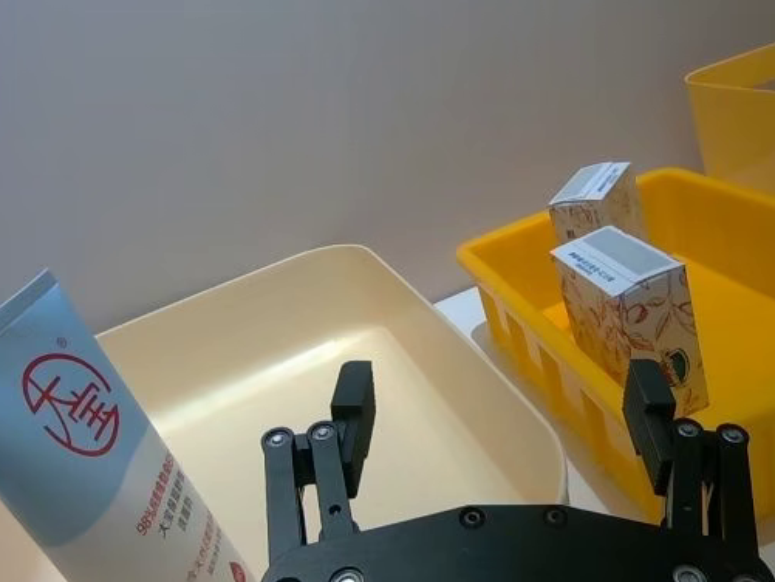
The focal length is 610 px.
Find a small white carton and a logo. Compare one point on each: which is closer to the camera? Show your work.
Small white carton: pixel (627, 293), depth ≈ 24.9 cm
Logo: pixel (67, 393), depth ≈ 19.9 cm
Comparison: 19.9 < 24.9
Closer: logo
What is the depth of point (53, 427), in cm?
18.6
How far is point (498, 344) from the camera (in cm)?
42.3
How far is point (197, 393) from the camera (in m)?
0.446
